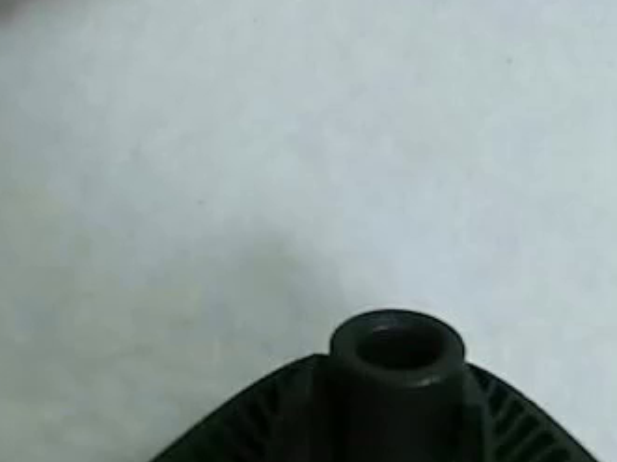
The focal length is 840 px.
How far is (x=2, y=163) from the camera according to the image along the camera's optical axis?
17.3 centimetres

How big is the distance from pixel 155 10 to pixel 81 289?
6.0 centimetres

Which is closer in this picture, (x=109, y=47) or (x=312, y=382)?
(x=312, y=382)

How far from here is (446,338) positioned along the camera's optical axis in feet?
0.41

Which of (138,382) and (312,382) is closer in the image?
(312,382)

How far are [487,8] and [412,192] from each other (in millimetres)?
45

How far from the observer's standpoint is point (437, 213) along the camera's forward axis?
0.554 feet

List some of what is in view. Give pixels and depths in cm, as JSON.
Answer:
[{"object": "black sleeve", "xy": [394, 442], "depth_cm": 11.8}]

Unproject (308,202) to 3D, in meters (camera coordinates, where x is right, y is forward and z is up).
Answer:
(0.000, 0.170, 0.006)

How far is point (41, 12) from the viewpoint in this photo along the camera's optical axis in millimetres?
181

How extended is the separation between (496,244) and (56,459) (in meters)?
0.09

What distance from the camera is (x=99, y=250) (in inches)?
6.64

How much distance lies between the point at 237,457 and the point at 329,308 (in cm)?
6.0

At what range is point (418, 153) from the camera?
0.565 feet

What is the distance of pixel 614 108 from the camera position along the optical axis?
6.84 inches

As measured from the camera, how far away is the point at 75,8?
0.18 meters

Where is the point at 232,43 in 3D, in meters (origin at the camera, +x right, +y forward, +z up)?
(-0.015, 0.179, 0.039)
